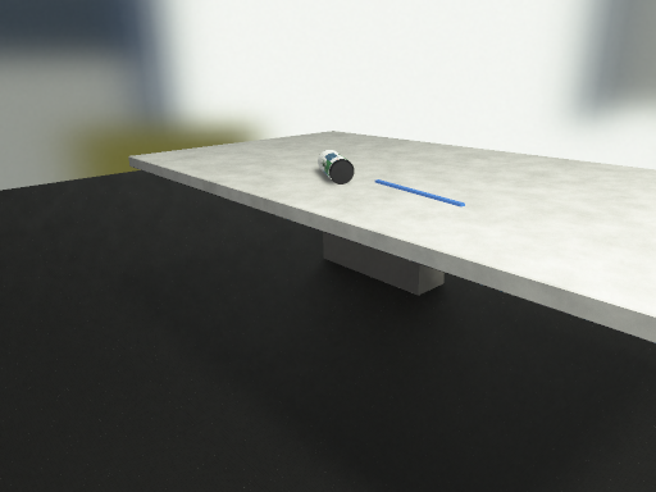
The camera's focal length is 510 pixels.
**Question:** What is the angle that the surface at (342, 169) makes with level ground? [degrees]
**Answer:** 89

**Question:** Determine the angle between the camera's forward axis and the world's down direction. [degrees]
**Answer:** 70

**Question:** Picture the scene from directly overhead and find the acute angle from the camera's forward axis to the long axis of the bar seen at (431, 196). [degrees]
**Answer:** 33

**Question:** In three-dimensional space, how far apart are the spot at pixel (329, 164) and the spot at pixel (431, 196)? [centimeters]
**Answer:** 22.9

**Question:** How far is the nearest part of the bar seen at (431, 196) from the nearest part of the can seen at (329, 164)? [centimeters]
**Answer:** 4.7

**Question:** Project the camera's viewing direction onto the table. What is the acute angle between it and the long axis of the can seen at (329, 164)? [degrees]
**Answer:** 11

